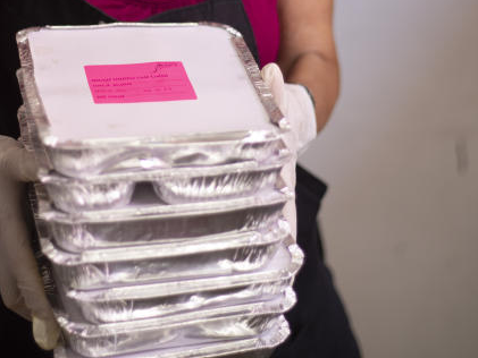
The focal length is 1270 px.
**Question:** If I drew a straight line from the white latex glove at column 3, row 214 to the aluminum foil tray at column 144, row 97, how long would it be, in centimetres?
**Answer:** around 15.9 cm

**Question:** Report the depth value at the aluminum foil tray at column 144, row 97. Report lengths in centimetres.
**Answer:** around 89.1 cm

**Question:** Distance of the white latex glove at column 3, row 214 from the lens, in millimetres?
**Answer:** around 961 mm

